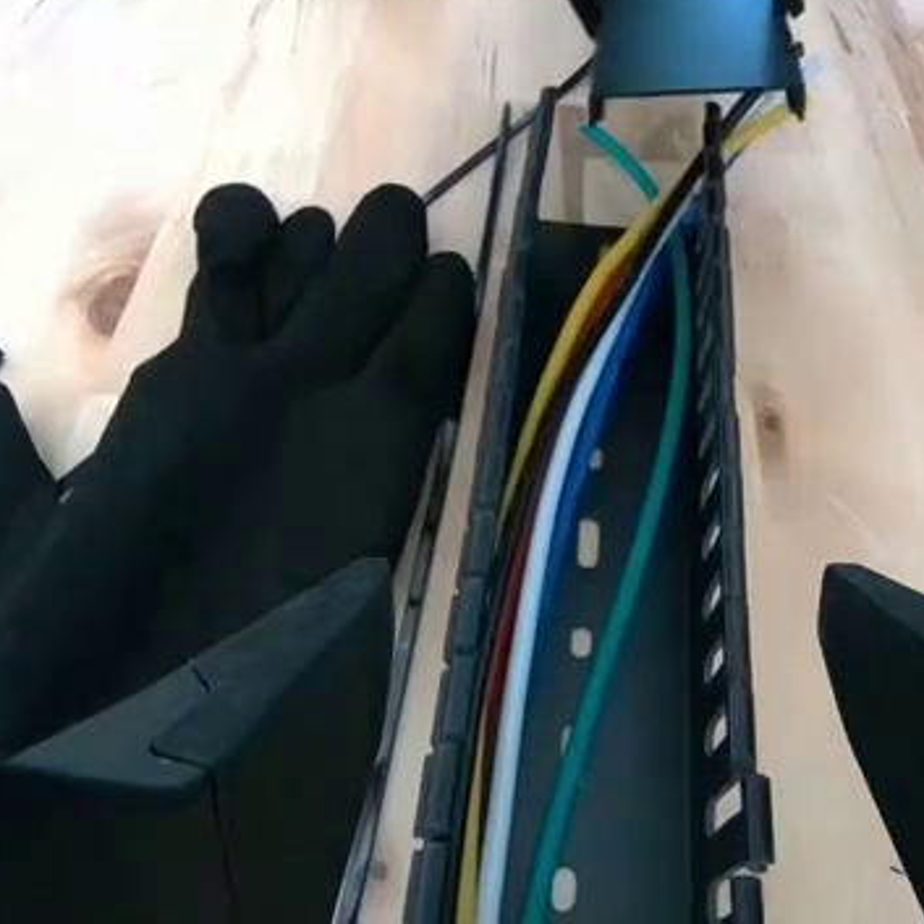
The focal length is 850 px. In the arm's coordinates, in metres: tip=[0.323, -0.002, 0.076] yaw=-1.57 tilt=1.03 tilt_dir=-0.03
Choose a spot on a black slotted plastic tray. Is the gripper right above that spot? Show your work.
Black slotted plastic tray: at (653, 859)
Where the gripper would land: (580, 789)
Error right in the image ≈ 0.014 m
Error up in the image ≈ -0.012 m
Image right, in the arm's axes = (cos(yaw), sin(yaw)) = (cos(-1.57), sin(-1.57)) = (0.001, -1.000)
Image up, in the arm's axes = (-sin(yaw), cos(yaw)) = (1.000, 0.001)
Move = error right * image right + error up * image up = 0.014 * (0.001, -1.000) + (-0.012) * (1.000, 0.001) = (-0.012, -0.014) m
Goal = tip + move = (0.323, -0.002) + (-0.012, -0.014) = (0.311, -0.016) m
Length of the move = sqrt((-0.012)^2 + (-0.014)^2) = 0.018 m
Lined up (within 0.02 m)? 0.018 < 0.02, so yes
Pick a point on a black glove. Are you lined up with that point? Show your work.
Black glove: at (90, 574)
Where the gripper would land: (580, 789)
Error right in the image ≈ -0.098 m
Error up in the image ≈ 0.035 m
Image right, in the arm's axes = (cos(yaw), sin(yaw)) = (cos(-1.57), sin(-1.57)) = (0.001, -1.000)
Image up, in the arm's axes = (-sin(yaw), cos(yaw)) = (1.000, 0.001)
Move = error right * image right + error up * image up = -0.098 * (0.001, -1.000) + 0.035 * (1.000, 0.001) = (0.035, 0.098) m
Goal = tip + move = (0.323, -0.002) + (0.035, 0.098) = (0.358, 0.096) m
Length of the move = sqrt(0.035^2 + 0.098^2) = 0.104 m
Lined up (within 0.02 m)? 0.104 >= 0.02, so no
